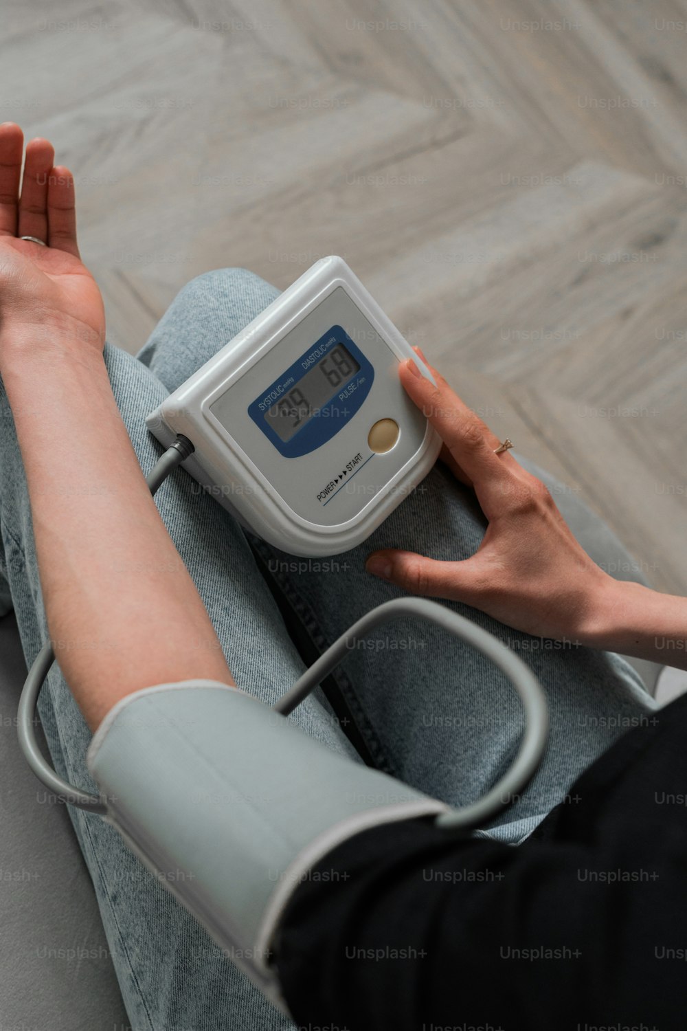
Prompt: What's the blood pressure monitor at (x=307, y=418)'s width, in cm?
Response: My estimate is 12.9 cm.

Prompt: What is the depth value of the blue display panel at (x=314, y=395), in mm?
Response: That's 498 mm.

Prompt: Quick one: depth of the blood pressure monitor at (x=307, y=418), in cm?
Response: 49.7 cm or so.

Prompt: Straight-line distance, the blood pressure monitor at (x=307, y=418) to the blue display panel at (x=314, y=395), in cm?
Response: It's about 1.2 cm.

